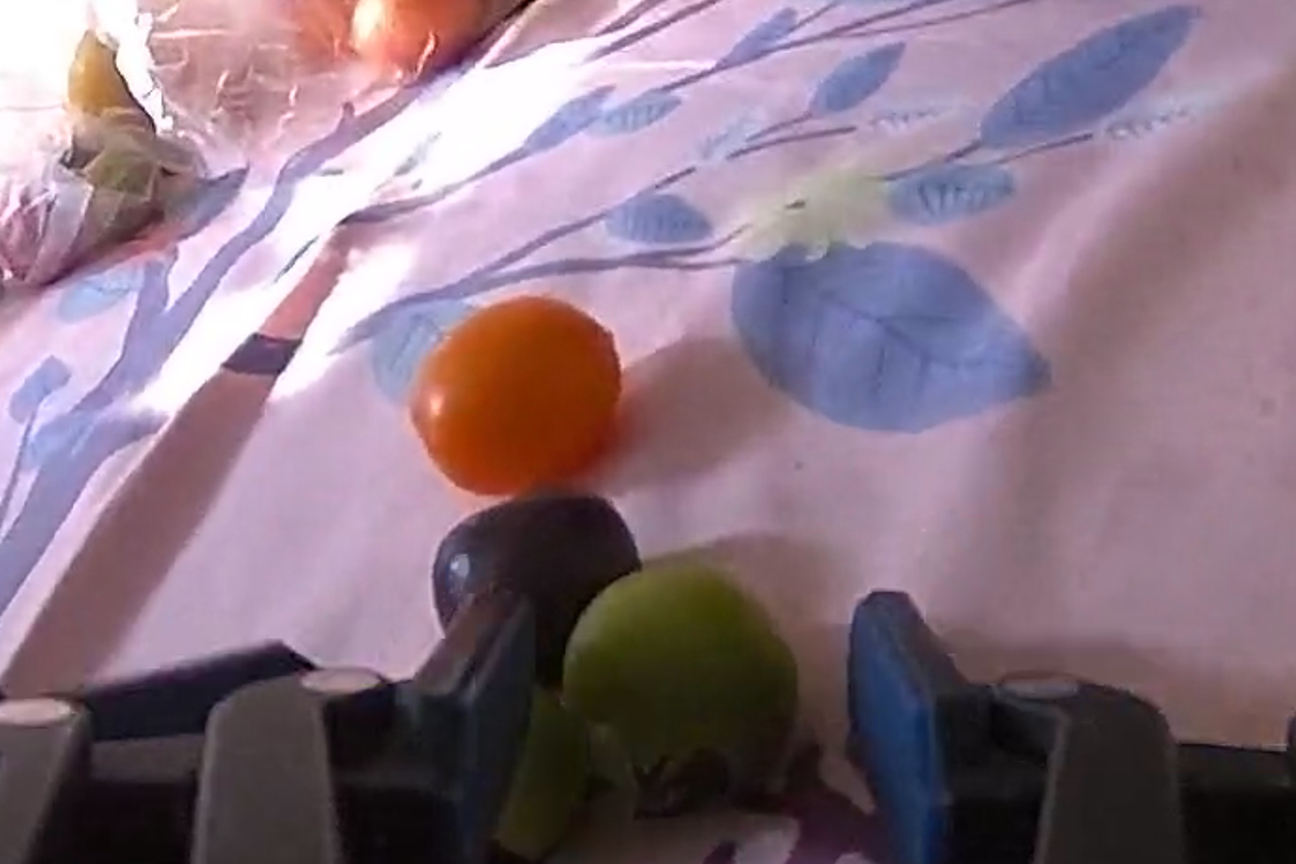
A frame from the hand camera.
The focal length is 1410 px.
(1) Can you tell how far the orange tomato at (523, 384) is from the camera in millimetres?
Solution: 220
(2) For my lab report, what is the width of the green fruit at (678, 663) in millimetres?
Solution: 23
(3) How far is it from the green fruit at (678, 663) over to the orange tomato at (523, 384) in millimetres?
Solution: 72
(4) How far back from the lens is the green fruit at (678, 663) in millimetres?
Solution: 159
